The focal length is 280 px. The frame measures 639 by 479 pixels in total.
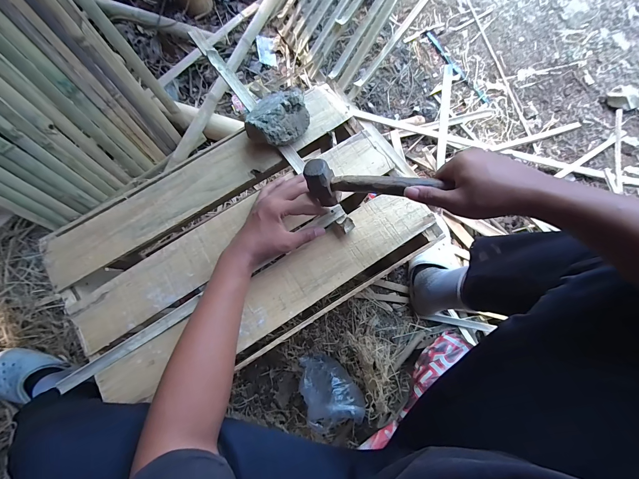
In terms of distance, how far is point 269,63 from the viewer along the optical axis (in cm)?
93.0

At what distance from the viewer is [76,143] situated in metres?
0.682

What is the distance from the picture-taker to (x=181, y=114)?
76.5 centimetres

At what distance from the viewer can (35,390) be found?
63.7 cm

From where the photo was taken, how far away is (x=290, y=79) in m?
0.913

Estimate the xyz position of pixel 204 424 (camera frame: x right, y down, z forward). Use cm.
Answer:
(-13.0, 20.8, 32.0)

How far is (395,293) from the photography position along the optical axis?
79.4cm

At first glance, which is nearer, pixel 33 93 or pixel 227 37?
pixel 33 93

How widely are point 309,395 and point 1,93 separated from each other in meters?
0.917

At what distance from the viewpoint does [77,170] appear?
0.709 metres

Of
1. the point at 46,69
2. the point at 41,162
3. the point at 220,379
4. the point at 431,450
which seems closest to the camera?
the point at 431,450

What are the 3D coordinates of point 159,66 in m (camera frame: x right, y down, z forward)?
(-0.494, -0.533, 0.876)

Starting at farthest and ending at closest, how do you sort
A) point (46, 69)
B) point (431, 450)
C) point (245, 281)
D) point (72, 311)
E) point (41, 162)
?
1. point (41, 162)
2. point (46, 69)
3. point (72, 311)
4. point (245, 281)
5. point (431, 450)

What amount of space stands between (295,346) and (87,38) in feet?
2.719

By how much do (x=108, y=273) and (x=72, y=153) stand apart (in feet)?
1.153

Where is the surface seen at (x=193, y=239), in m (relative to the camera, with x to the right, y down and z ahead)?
(-0.214, 0.000, 0.480)

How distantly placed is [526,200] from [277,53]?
93.6 cm

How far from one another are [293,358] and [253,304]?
0.346 meters

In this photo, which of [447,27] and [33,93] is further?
[447,27]

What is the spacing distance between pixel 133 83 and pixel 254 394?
819 mm

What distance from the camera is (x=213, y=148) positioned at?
52.7 cm

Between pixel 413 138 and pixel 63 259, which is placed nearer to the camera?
pixel 63 259

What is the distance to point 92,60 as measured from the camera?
0.609 m
